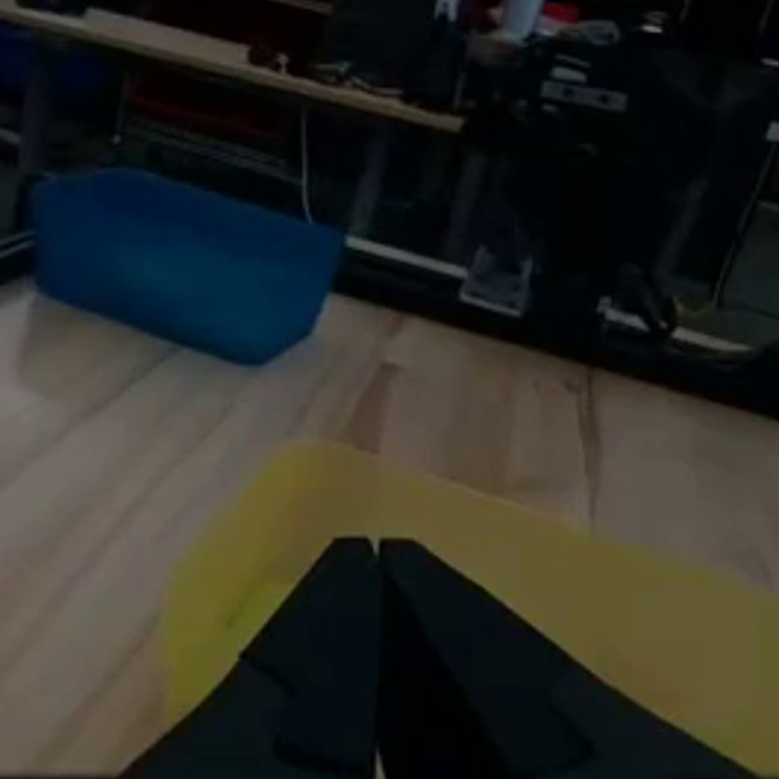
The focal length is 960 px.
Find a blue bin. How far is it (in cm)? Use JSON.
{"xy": [163, 254], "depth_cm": 57.8}
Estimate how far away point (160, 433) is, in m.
0.486
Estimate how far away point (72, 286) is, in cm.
61.0
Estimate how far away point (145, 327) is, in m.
0.600
